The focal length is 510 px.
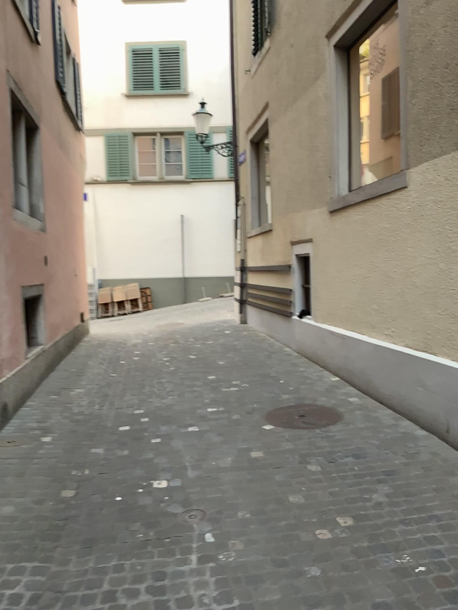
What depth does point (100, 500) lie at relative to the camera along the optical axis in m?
3.19

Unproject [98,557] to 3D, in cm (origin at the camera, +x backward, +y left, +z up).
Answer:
(-259, 67, -129)

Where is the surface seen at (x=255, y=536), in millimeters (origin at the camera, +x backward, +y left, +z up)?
(-2723, -135, -1241)

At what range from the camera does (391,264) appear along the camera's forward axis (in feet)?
15.1

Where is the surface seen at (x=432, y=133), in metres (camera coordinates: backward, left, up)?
(-3.95, -1.56, 1.31)

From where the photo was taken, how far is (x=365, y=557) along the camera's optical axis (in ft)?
8.17

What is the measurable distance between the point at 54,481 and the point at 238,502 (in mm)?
1280

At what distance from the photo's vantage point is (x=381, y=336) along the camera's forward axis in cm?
488

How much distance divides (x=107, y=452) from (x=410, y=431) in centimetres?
240

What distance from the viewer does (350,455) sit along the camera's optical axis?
12.1 feet

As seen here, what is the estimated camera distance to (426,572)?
2.36m

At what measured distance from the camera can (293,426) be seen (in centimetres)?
436

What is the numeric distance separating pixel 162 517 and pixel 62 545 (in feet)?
1.84

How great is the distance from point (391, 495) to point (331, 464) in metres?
0.55

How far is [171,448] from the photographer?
402 centimetres

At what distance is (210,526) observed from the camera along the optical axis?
2834 millimetres
